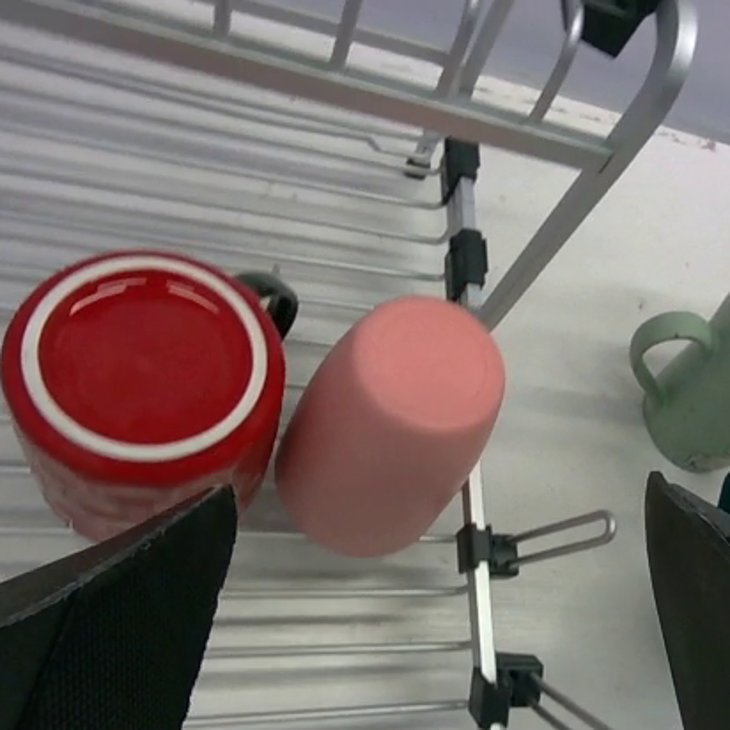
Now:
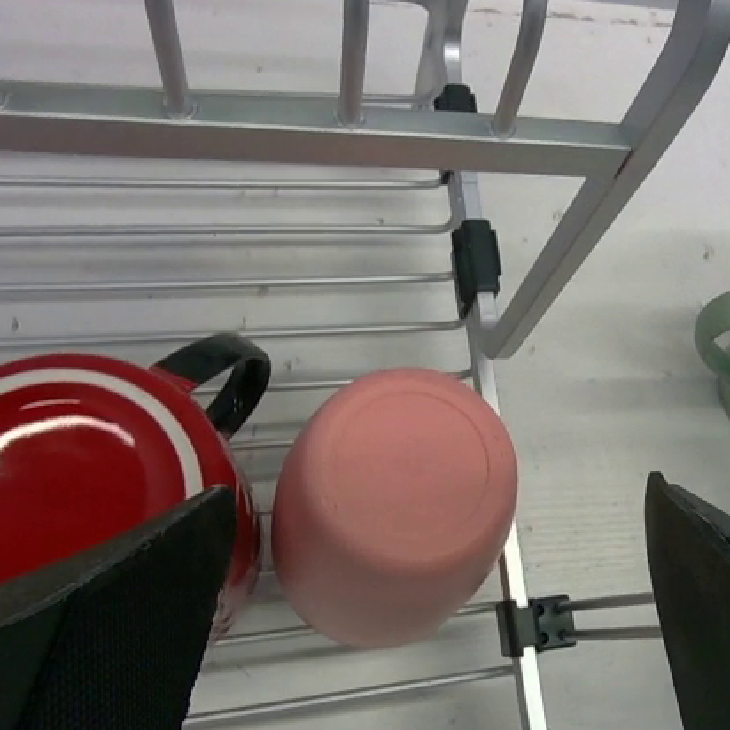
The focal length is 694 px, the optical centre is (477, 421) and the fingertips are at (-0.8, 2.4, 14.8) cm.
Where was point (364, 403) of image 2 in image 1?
[400, 313]
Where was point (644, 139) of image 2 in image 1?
[621, 147]
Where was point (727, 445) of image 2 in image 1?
[647, 457]
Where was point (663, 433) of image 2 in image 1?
[597, 439]
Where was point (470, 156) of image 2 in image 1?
[510, 139]
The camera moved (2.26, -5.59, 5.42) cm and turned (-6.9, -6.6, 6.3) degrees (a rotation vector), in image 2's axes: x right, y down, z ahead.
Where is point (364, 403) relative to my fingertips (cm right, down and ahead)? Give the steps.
Same point in image 1: (400, 313)
Lens distortion: small
Without the rotation = (400, 313) rotated by (6.9, 6.6, -6.3) degrees = (463, 231)
Disparity in y = 231 - 403 = -172 px
Pixels from centre = 231 - 421 = -190 px
Depth = (focal length * move down - pixels from centre * move ahead) / disparity = (694 * (-5.59) - (-190) * 5.42) / (-172) = (-3879.46 - (-1029.8)) / (-172) = -2849.66 / (-172) = 16.6 cm
Right of the camera = (x - centre x) * depth / focal length = (364 - 477) * 16.6 / 694 = -2.7 cm
Down from the camera = (y - centre y) * depth / focal length = (403 - 421) * 16.6 / 694 = -0.4 cm
Offset = (right, down, depth) - fingertips = (-2.7, -0.4, 16.6) - (-0.8, 2.4, 14.8) = (-1.9, -2.8, 1.8) cm
If I closed now, would that point be between the fingertips? no
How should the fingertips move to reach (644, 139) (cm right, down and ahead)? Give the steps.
Same point in image 1: (621, 147)
Lens distortion: small
Without the rotation = (621, 147) rotated by (6.9, 6.6, -6.3) degrees = (679, 14)
Disparity in y = 14 - 139 = -125 px
Pixels from centre = 14 - 421 = -407 px
Depth = (focal length * move down - pixels from centre * move ahead) / disparity = (694 * (-5.59) - (-407) * 5.42) / (-125) = (-3879.46 - (-2205.94)) / (-125) = -1673.52 / (-125) = 13.4 cm
Right of the camera = (x - centre x) * depth / focal length = (644 - 477) * 13.4 / 694 = 3.2 cm
Down from the camera = (y - centre y) * depth / focal length = (139 - 421) * 13.4 / 694 = -5.4 cm
Offset = (right, down, depth) - fingertips = (3.2, -5.4, 13.4) - (-0.8, 2.4, 14.8) = (4.0, -7.8, -1.4) cm
If I closed now, would that point be between the fingertips? no
